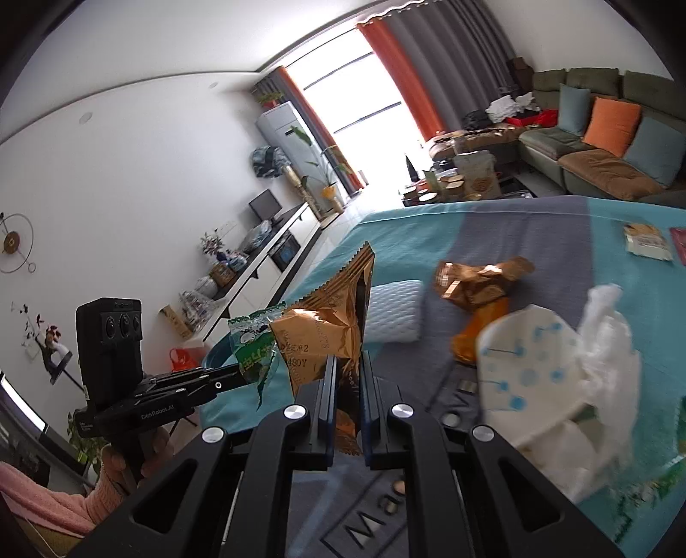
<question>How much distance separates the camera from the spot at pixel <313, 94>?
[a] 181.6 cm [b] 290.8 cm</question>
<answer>b</answer>
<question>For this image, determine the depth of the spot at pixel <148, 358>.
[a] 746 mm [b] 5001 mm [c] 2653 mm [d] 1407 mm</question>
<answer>d</answer>
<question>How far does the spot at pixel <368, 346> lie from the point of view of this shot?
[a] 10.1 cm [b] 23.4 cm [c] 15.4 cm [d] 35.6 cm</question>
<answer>b</answer>
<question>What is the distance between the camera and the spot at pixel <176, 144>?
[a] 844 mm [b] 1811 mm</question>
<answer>b</answer>
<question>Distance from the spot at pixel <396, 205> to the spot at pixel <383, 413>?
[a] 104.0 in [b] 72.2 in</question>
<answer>a</answer>
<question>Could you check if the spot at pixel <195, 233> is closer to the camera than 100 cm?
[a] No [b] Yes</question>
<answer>a</answer>
